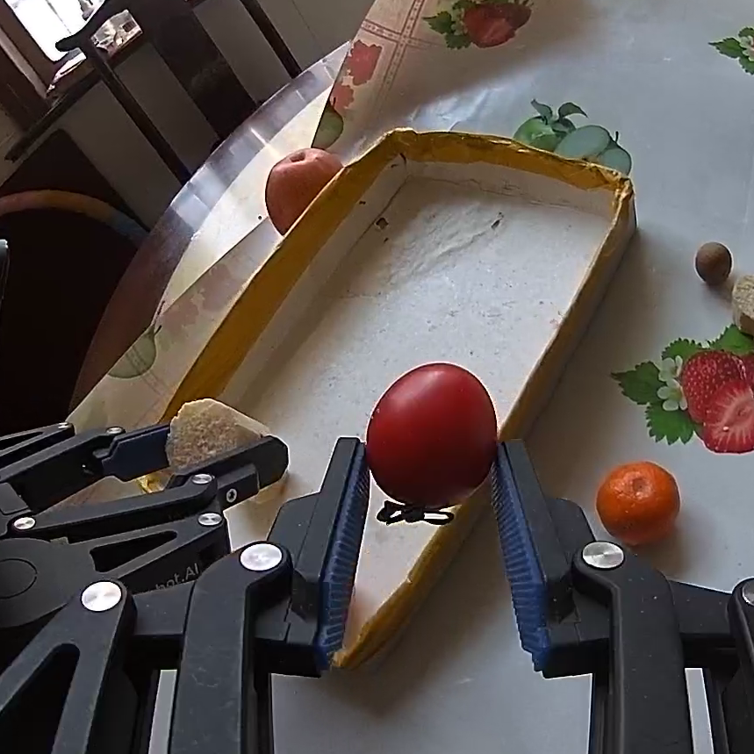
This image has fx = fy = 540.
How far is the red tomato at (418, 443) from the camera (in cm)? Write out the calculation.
Physical span ≈ 2.9 cm
Opposite edges: (365, 443), (497, 443)
Span in the image = 497 - 365 = 132 px
Distance = focal length · physical span / span in the image = 540 · 2.9 / 132 = 11.9 cm
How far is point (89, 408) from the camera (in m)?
0.308
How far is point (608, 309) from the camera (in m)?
0.288
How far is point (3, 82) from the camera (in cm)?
85.8
